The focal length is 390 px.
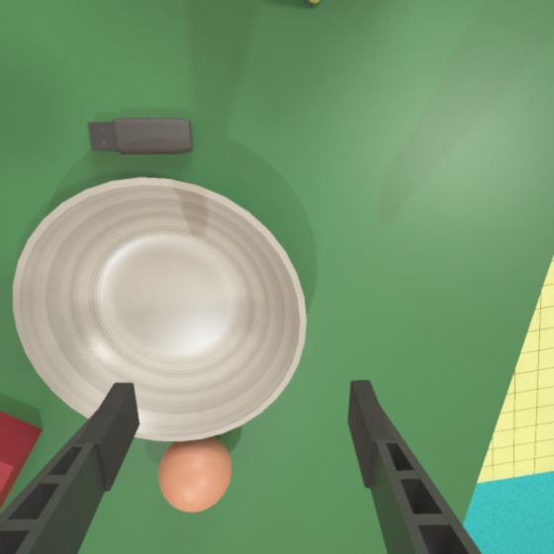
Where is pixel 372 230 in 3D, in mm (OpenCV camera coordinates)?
(47, -23, 195)

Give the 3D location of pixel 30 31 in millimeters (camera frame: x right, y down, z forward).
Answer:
(-103, -103, 164)

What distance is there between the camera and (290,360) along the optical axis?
0.19 meters

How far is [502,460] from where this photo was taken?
24.7 cm

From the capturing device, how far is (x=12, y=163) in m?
0.18

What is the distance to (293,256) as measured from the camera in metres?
0.20

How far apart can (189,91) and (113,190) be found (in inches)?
2.19

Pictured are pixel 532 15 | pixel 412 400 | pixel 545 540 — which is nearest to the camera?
pixel 532 15

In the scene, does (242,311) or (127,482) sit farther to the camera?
(127,482)

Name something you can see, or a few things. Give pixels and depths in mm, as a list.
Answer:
- ball [195, 473]: 201 mm
- bowl [160, 306]: 202 mm
- plug [142, 136]: 172 mm

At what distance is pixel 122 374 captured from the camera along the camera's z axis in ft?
0.69

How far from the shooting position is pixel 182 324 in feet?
0.68

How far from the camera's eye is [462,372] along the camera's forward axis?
22.4cm

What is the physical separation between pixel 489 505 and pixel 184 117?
4.539 ft

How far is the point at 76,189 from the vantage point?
186 millimetres

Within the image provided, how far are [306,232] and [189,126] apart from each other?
7.3cm

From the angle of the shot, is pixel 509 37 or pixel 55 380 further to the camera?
pixel 55 380

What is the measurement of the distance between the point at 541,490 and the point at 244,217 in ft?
4.57
